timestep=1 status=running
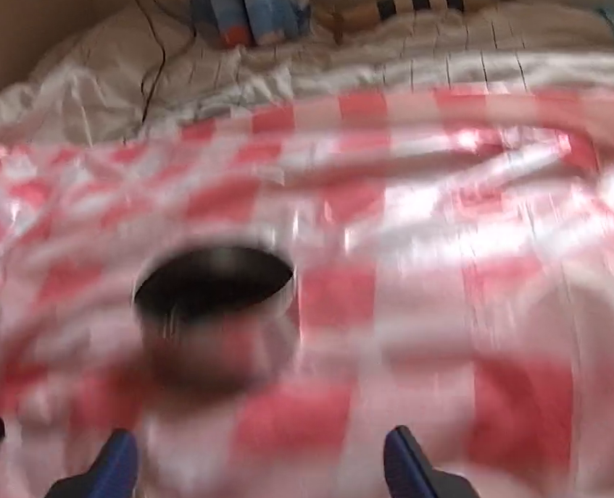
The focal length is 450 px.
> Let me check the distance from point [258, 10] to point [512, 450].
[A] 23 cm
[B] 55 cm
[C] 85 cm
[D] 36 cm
[C] 85 cm
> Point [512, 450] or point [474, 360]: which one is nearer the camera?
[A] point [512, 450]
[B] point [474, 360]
[A] point [512, 450]
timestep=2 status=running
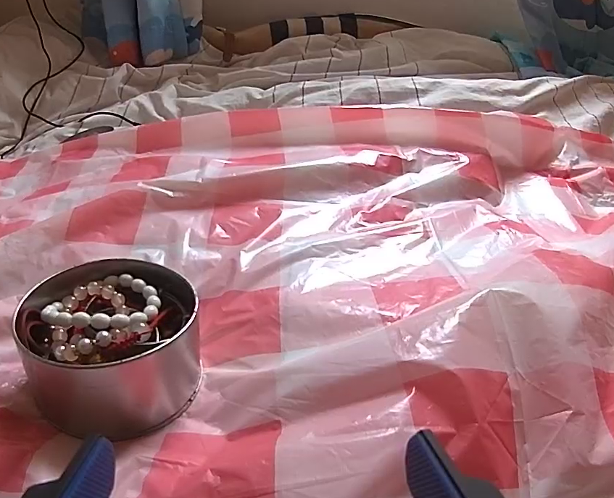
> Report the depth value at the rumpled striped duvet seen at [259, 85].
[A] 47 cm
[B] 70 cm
[B] 70 cm
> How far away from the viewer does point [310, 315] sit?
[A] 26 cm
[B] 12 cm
[A] 26 cm
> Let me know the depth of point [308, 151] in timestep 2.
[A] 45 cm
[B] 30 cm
[A] 45 cm
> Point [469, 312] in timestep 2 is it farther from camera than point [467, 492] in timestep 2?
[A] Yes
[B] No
[A] Yes
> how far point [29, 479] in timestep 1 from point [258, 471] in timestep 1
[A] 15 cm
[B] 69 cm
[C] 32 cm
[A] 15 cm
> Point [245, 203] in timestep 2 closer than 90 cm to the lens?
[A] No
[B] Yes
[B] Yes
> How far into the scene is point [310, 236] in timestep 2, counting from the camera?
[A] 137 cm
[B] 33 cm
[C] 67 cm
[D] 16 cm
[B] 33 cm
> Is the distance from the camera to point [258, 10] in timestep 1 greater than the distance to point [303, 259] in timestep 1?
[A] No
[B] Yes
[B] Yes
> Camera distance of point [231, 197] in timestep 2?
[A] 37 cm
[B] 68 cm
[A] 37 cm
